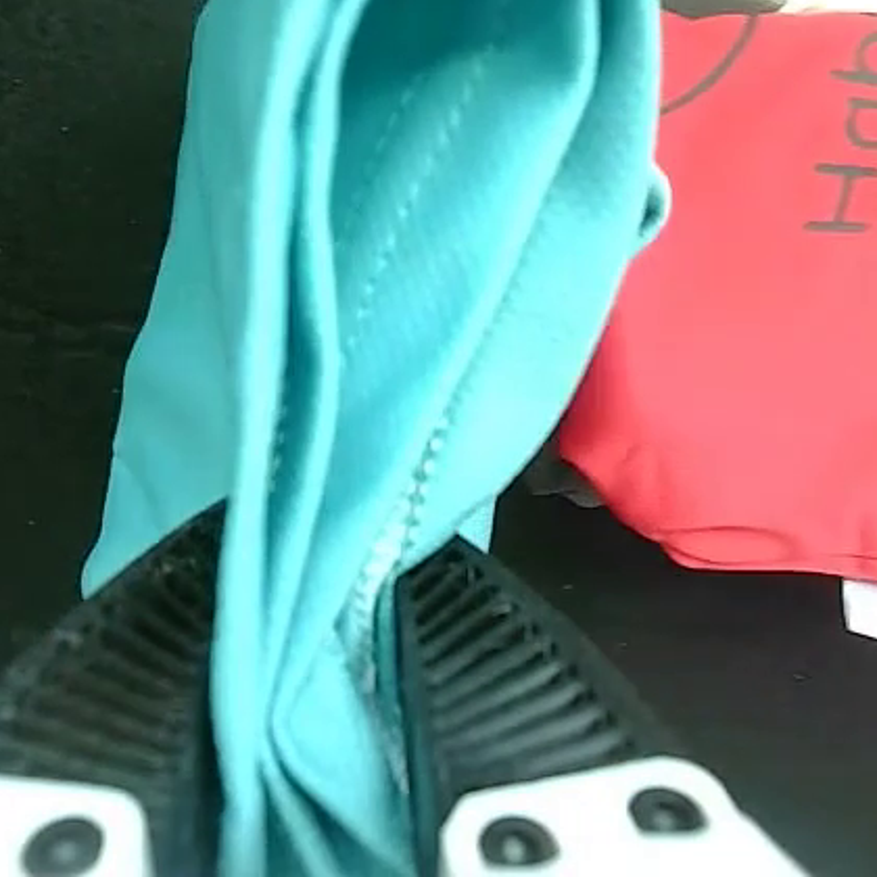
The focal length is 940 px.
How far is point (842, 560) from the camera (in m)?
0.222
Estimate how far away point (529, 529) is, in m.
0.271
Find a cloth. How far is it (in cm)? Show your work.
Location: (802, 401)
Endpoints: (792, 15), (792, 569)
Apparent size = 569 - 15 = 554 px
True size ~ 12.8 cm
Distance = focal length * true size / apparent size = 940 * 12.8 / 554 = 21.7 cm
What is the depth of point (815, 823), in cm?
29.1
